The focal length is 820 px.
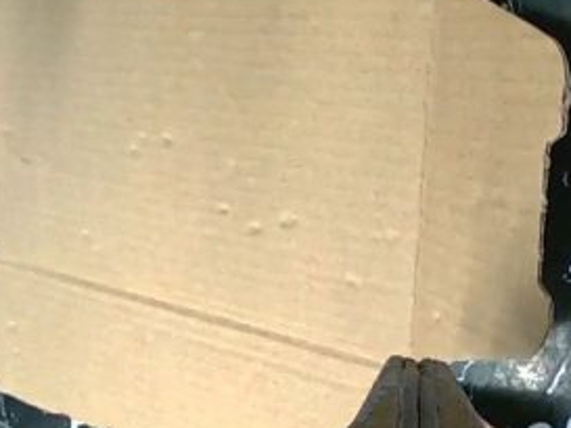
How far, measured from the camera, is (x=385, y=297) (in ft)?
0.635

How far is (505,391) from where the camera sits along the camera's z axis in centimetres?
17.6

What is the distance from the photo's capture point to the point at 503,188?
170 mm

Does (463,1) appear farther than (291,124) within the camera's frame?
No

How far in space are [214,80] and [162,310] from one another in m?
0.069

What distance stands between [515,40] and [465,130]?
2.2 centimetres

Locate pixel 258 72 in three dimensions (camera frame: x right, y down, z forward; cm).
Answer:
(-0.6, -3.5, 21.3)

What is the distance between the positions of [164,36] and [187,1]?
0.012 meters

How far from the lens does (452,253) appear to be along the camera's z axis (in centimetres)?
18.0

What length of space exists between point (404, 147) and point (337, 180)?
0.069 feet

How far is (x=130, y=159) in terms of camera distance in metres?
0.248

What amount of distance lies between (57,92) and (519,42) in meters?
0.153

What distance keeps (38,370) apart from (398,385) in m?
0.193

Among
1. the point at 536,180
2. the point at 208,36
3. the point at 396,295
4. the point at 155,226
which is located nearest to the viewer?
the point at 536,180

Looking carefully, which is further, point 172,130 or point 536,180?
point 172,130

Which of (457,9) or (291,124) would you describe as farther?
(291,124)

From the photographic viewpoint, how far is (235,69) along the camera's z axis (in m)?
0.218

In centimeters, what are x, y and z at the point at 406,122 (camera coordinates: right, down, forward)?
(2.8, -2.1, 18.5)

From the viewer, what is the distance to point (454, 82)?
17.6 centimetres

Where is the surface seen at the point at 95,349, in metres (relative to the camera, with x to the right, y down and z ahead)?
(-0.059, 0.043, 0.268)

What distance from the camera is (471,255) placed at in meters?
0.177

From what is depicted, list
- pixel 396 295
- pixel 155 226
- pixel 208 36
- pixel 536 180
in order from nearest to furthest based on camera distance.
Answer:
1. pixel 536 180
2. pixel 396 295
3. pixel 208 36
4. pixel 155 226

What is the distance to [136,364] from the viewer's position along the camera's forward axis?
0.256m
